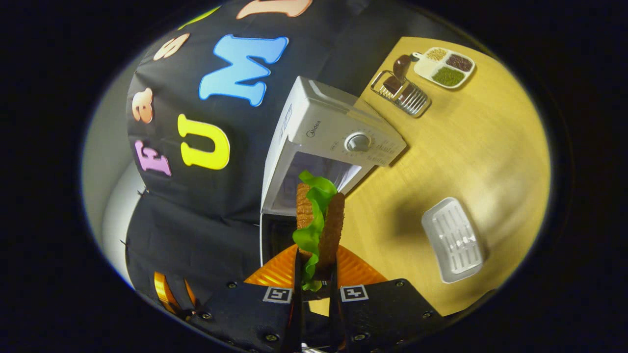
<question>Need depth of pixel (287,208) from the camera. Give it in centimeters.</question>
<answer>47.6</answer>
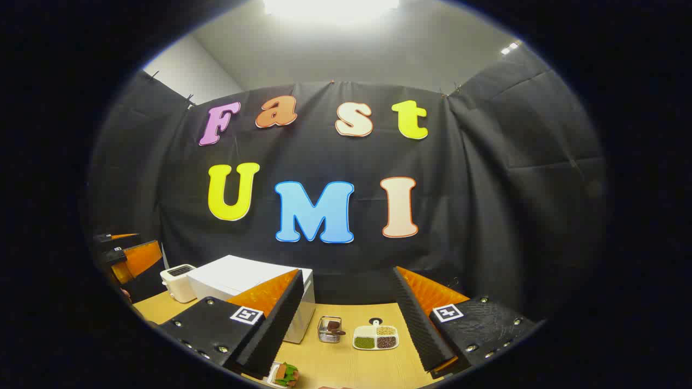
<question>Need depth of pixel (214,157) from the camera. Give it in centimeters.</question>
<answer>68.2</answer>
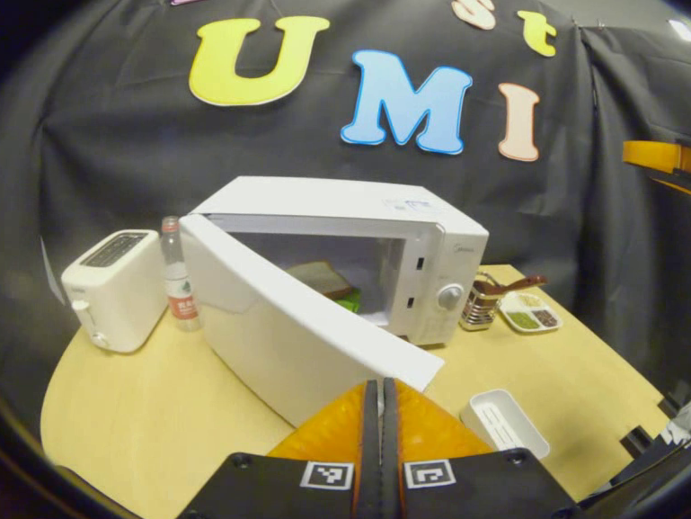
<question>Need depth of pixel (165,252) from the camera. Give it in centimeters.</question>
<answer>42.9</answer>
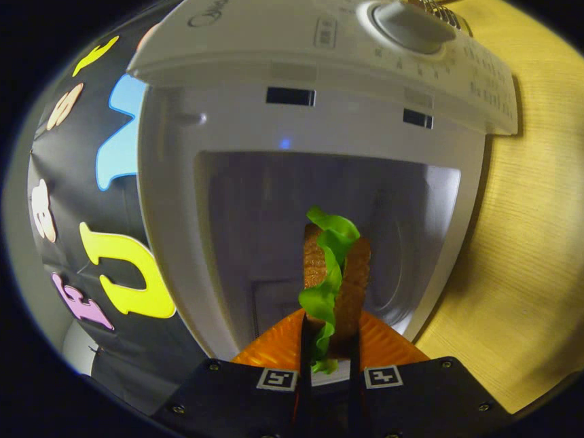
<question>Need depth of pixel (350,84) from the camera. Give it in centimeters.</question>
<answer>8.4</answer>
